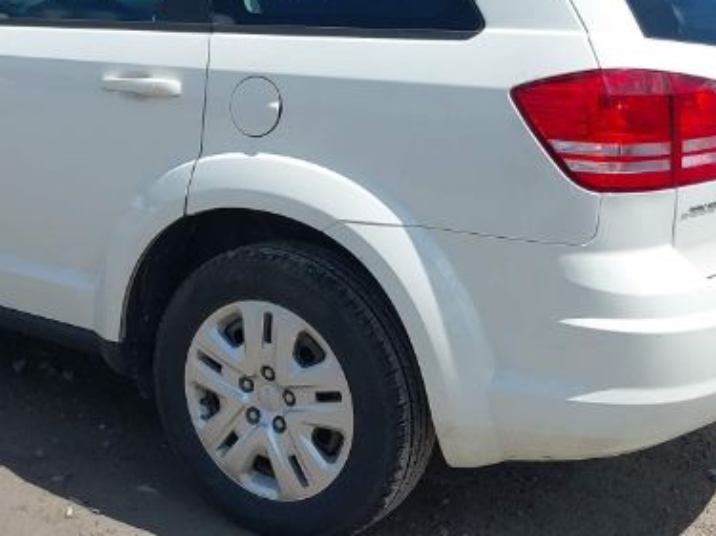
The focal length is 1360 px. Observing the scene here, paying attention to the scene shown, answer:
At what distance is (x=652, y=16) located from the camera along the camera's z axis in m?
3.40

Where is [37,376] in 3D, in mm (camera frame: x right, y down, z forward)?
(-1174, 403, 4923)

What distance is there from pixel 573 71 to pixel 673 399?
32.3 inches

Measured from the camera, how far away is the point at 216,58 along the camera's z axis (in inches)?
145

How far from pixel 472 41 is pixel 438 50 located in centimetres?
9

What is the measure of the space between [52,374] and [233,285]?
1539 mm

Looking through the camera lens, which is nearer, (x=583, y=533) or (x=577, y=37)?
(x=577, y=37)

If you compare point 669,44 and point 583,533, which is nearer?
point 669,44

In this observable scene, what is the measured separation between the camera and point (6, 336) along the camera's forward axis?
5273 mm

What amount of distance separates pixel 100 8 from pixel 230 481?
4.79 feet

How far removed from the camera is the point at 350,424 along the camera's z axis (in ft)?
11.8

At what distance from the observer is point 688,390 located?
341 cm

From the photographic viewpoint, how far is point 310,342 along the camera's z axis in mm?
3642

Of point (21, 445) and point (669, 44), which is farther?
point (21, 445)

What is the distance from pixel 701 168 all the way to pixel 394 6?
86 centimetres

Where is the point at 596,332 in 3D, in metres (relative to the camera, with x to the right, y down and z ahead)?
(0.55, 0.15, 3.30)

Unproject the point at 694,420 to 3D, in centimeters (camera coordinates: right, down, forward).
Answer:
(81, 37, 351)

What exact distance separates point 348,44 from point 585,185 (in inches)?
28.5

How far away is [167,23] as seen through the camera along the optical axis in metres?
3.83

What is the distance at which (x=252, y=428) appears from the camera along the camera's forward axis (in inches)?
149

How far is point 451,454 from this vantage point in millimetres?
3568
